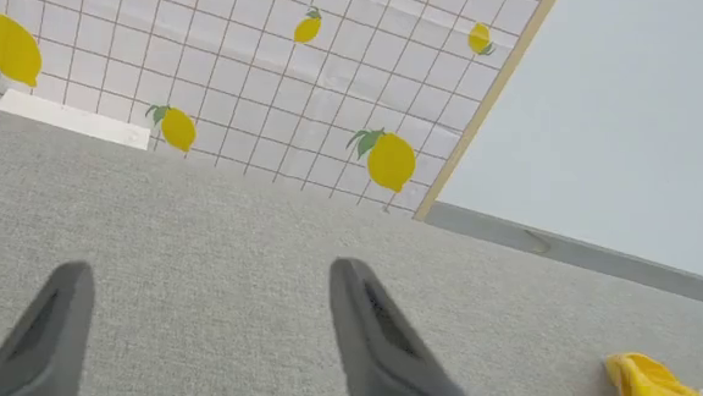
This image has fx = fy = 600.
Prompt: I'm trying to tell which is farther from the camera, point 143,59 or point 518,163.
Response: Point 518,163.

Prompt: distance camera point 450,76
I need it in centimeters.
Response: 94.8 centimetres.

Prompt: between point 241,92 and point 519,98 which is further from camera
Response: Point 519,98.

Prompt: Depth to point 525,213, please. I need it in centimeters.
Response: 138.3 centimetres.

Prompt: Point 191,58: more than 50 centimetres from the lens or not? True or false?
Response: True.

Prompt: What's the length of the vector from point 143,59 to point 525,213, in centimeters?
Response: 88.3 centimetres.

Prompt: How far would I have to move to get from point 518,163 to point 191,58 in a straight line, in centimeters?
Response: 72.9 centimetres.

